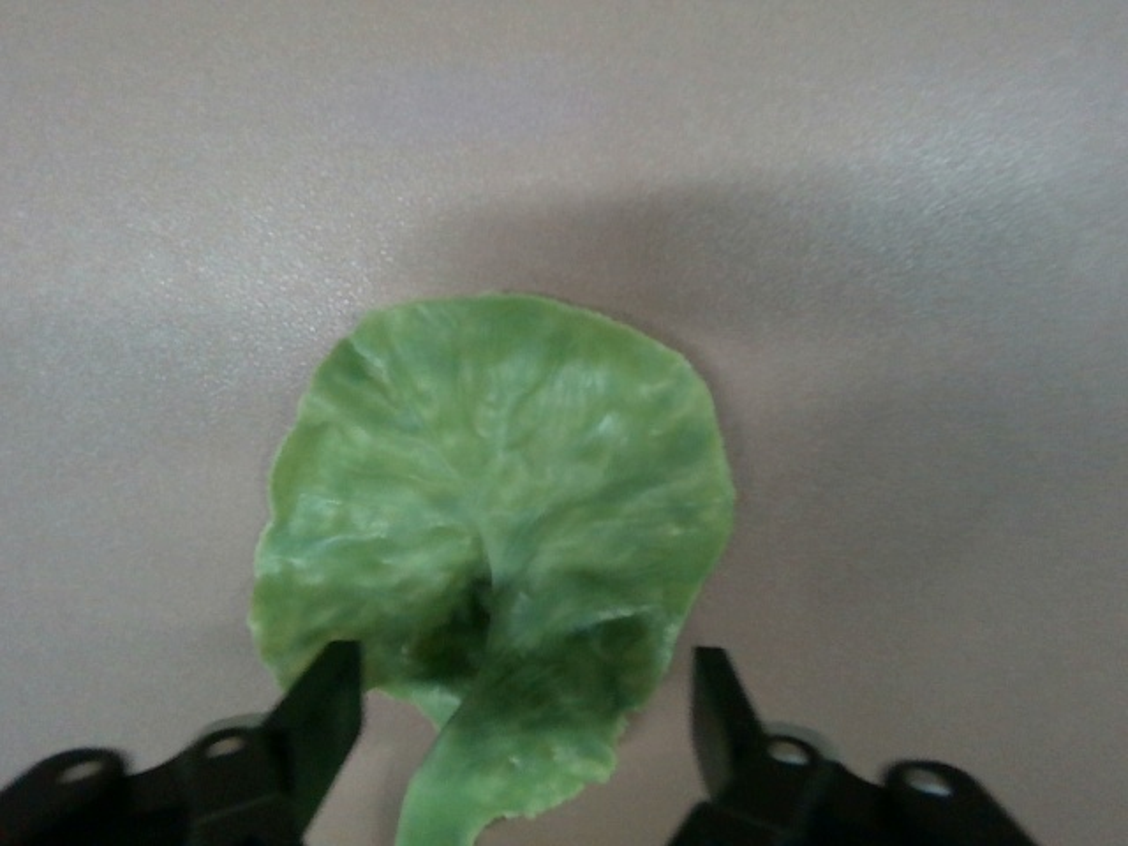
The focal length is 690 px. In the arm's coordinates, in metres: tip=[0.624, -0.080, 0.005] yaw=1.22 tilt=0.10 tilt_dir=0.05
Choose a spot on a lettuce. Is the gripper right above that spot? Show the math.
Lettuce: at (496, 531)
Where the gripper would land: (526, 688)
Error right in the picture ≈ -0.005 m
Error up in the picture ≈ 0.041 m
Picture right, in the arm's axes = (cos(yaw), sin(yaw)) = (cos(1.22), sin(1.22)) = (0.344, 0.939)
Picture up, in the arm's axes = (-sin(yaw), cos(yaw)) = (-0.939, 0.344)
Move = error right × picture right + error up × picture up = -0.005 × (0.344, 0.939) + 0.041 × (-0.939, 0.344) = (-0.040, 0.009) m
Target = tip + move = (0.624, -0.080) + (-0.040, 0.009) = (0.584, -0.071) m
Distance to move = √((-0.040)² + 0.009²) = 0.041 m
Lined up (within 0.02 m)? 0.041 ≥ 0.02, so no
